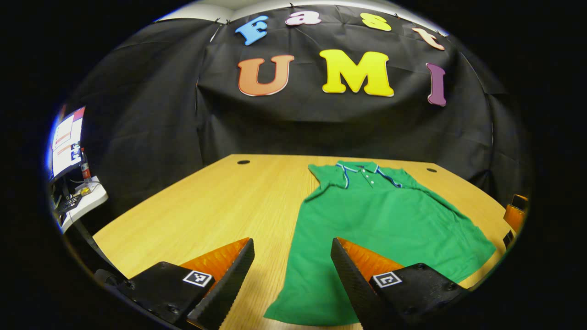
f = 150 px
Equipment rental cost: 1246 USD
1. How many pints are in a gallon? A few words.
Eight pints
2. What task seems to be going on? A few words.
Probably folding a shirt
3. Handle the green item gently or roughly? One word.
Gently
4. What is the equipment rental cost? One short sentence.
The equipment rental cost is 1246 USD.
5. Camera distance of the green polo shirt at (380, 224)?
About 8.9 inches from the camera.
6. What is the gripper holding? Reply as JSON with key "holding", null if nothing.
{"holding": null}
